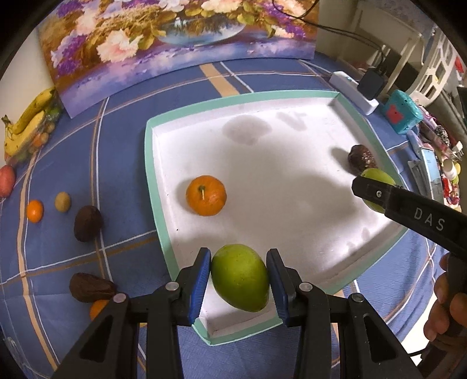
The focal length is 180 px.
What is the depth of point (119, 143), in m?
0.191
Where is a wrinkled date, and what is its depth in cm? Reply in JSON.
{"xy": [361, 158], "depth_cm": 17.0}
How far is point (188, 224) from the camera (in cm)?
16.2
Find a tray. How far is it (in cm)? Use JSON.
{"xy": [152, 187], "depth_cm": 14.7}
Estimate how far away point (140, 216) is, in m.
0.165
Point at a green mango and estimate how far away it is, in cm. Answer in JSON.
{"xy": [240, 277], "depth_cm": 9.3}
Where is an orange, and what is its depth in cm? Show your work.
Pixel: (206, 195)
Opposite edges: (188, 185), (223, 207)
Size in the image = sqrt((223 - 188)^2 + (207 - 185)^2) = 41 px
Actual size: about 3.5 cm
Depth = focal length * actual size / size in the image = 180 * 3.5 / 41 = 15.4 cm
